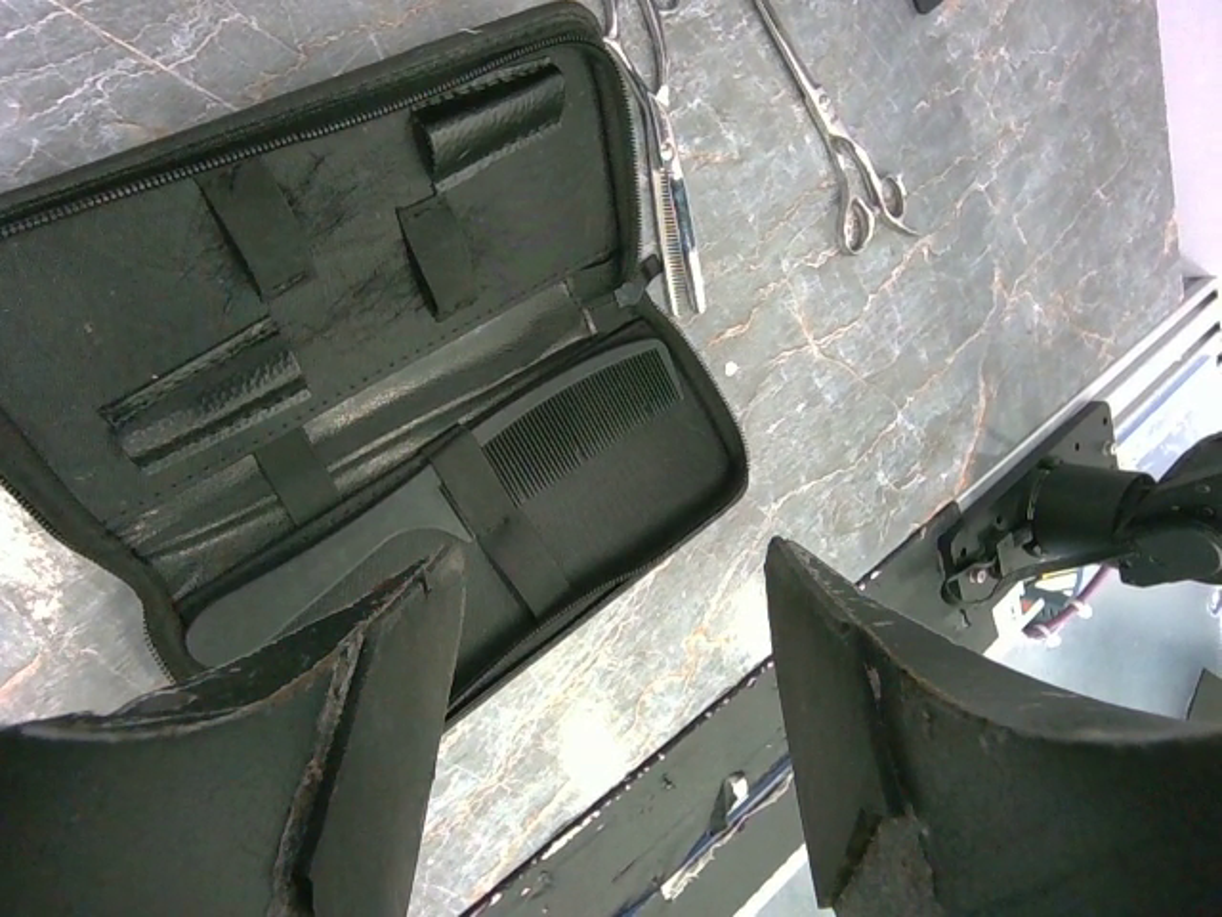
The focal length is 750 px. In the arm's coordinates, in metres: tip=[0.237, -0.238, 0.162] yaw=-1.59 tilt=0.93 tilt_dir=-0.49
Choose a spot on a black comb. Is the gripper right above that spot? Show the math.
Black comb: at (575, 415)
Going straight down, the gripper lands at: (412, 484)
Gap right in the picture ≈ 0.067 m
Gap up in the picture ≈ 0.023 m
Picture right, in the arm's axes = (cos(yaw), sin(yaw)) = (cos(-1.59), sin(-1.59)) = (-0.019, -1.000)
Picture up, in the arm's axes = (-sin(yaw), cos(yaw)) = (1.000, -0.019)
Move = gap right · picture right + gap up · picture up = 0.067 · (-0.019, -1.000) + 0.023 · (1.000, -0.019) = (0.022, -0.067) m
New position = tip + move = (0.237, -0.238) + (0.022, -0.067) = (0.259, -0.305) m
Distance to move = √(0.022² + (-0.067)²) = 0.071 m
Lined up (within 0.02 m)? 0.071 ≥ 0.02, so no
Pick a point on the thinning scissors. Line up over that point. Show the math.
Thinning scissors: at (884, 199)
Going straight down, the gripper lands at: (412, 484)
Gap right in the picture ≈ 0.261 m
Gap up in the picture ≈ 0.137 m
Picture right, in the arm's axes = (cos(yaw), sin(yaw)) = (cos(-1.59), sin(-1.59)) = (-0.019, -1.000)
Picture up, in the arm's axes = (-sin(yaw), cos(yaw)) = (1.000, -0.019)
Move = gap right · picture right + gap up · picture up = 0.261 · (-0.019, -1.000) + 0.137 · (1.000, -0.019) = (0.132, -0.264) m
New position = tip + move = (0.237, -0.238) + (0.132, -0.264) = (0.369, -0.502) m
Distance to move = √(0.132² + (-0.264)²) = 0.295 m
Lined up before the move (within 0.02 m)? 0.295 ≥ 0.02, so no
